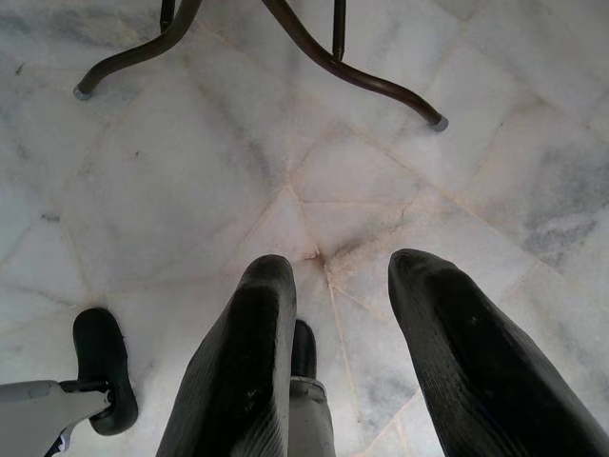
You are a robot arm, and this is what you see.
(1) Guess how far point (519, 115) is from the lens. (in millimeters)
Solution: It's 688 millimeters away.
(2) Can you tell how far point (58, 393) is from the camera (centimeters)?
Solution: I'd say 44.0 centimeters.
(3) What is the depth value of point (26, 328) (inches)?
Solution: I'd say 24.4 inches.
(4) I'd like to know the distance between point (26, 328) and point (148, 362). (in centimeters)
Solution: About 20.8 centimeters.
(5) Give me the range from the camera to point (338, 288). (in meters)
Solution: Point (338, 288) sits about 0.635 meters away.
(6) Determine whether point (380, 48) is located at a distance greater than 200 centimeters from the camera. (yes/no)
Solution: No.
